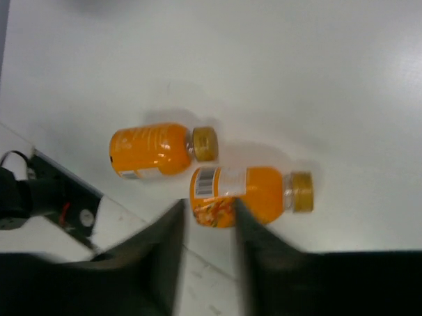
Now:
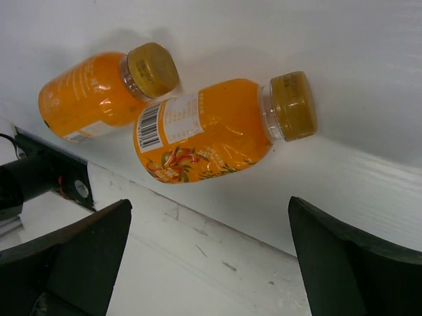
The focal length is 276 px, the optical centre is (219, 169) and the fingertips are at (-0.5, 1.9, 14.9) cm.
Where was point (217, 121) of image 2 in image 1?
[256, 190]
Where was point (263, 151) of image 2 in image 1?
[278, 215]
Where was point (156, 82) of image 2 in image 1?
[208, 152]
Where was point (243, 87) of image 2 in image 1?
[275, 172]
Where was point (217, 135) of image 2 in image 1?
[253, 199]
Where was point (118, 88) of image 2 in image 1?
[181, 149]
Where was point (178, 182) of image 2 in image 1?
[209, 225]
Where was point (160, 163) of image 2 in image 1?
[205, 208]
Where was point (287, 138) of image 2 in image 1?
[296, 210]
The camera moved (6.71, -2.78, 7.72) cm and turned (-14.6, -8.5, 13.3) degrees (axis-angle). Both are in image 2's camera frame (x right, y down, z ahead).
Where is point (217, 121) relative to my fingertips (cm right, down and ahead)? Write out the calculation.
Match in image 1: (256, 190)
Lens distortion: small
With the camera's turn undone = (256, 190) rotated by (14.6, 8.5, -13.3) degrees = (295, 105)
Shift in x = 295 - 217 = 78 px
Pixels from centre = 295 - 219 = 76 px
Depth = (focal length * move right - pixels from centre * move ahead) / shift = (276 * 6.71 - 76 * 7.72) / 78 = (1851.96 - 586.72) / 78 = 1265.24 / 78 = 16.2 cm
Right of the camera = (x - centre x) * depth / focal length = (217 - 219) * 16.2 / 276 = -0.1 cm
Down from the camera = (y - centre y) * depth / focal length = (121 - 169) * 16.2 / 276 = -2.8 cm
Offset = (right, down, depth) - fingertips = (-0.1, -2.8, 16.2) - (-0.5, 1.9, 14.9) = (0.4, -4.7, 1.3) cm
Between the fingers? no
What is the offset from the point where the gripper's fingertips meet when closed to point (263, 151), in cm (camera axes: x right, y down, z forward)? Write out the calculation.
Match in image 1: (278, 215)
Lens distortion: small
With the camera's turn undone = (278, 215) rotated by (14.6, 8.5, -13.3) degrees = (323, 125)
Shift in x = 323 - 263 = 60 px
Pixels from centre = 323 - 219 = 104 px
Depth = (focal length * move right - pixels from centre * move ahead) / shift = (276 * 6.71 - 104 * 7.72) / 60 = (1851.96 - 802.88) / 60 = 1049.08 / 60 = 17.5 cm
Right of the camera = (x - centre x) * depth / focal length = (263 - 219) * 17.5 / 276 = 2.8 cm
Down from the camera = (y - centre y) * depth / focal length = (151 - 169) * 17.5 / 276 = -1.1 cm
Offset = (right, down, depth) - fingertips = (2.8, -1.1, 17.5) - (-0.5, 1.9, 14.9) = (3.3, -3.0, 2.6) cm
Between the fingers? no
